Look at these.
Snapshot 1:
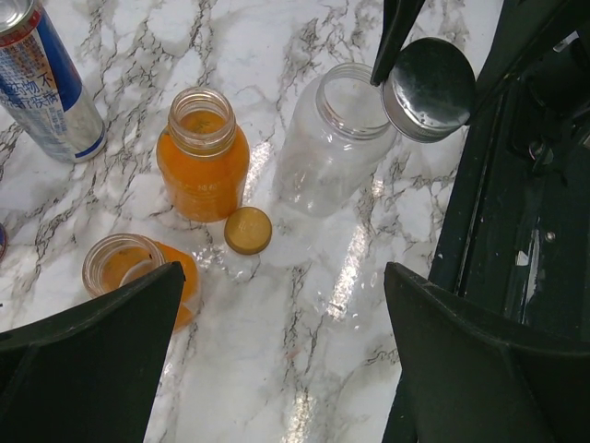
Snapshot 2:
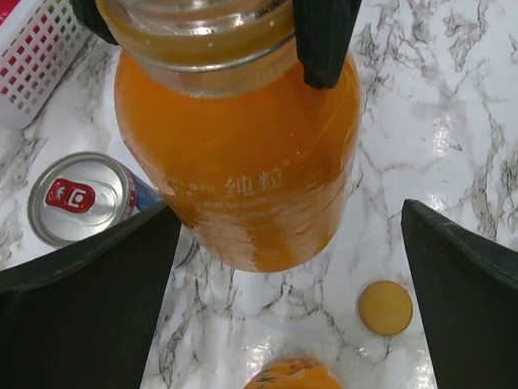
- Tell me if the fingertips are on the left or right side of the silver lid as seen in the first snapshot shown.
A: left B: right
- A
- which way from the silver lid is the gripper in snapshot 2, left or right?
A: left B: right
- B
